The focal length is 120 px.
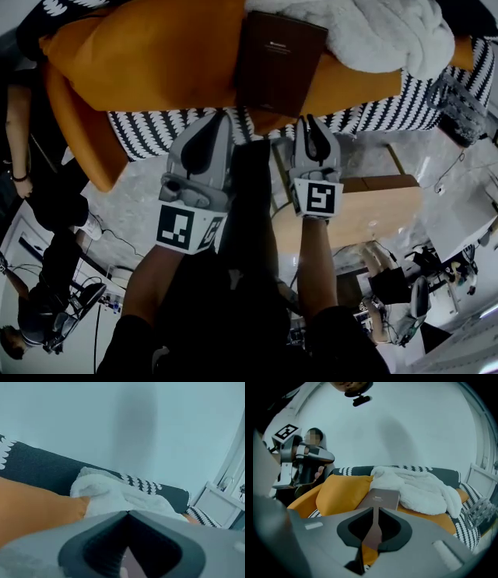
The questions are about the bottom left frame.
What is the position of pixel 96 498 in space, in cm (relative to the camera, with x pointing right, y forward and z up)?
(-8.0, 38.4, -5.8)

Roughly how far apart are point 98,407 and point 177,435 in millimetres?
473

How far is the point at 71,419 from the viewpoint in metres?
0.356

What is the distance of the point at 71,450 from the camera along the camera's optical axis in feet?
1.360

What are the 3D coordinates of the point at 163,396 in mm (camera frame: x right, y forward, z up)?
(193, 453, 378)

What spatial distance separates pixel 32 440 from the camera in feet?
1.097

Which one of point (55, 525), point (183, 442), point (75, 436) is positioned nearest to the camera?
point (55, 525)

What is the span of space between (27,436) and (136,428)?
41.7cm

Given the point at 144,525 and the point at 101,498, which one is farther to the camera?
the point at 101,498

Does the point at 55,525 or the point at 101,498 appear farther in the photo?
the point at 101,498

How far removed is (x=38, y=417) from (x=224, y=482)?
208.2 cm

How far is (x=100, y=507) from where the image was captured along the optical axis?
37.5 cm

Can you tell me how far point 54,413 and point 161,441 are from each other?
0.509 meters

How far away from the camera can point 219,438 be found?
928 millimetres

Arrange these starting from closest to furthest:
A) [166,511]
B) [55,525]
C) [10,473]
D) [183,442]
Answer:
[55,525] → [10,473] → [166,511] → [183,442]

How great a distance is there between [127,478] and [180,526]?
47.0 cm

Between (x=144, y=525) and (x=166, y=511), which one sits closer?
(x=144, y=525)

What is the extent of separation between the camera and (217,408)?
0.697 meters

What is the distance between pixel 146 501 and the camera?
52.3 centimetres

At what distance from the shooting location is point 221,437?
37.02 inches

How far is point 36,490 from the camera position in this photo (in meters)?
0.251

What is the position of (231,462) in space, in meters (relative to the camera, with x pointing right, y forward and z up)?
(2.472, 2.203, 0.258)

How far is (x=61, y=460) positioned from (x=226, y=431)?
1467 millimetres
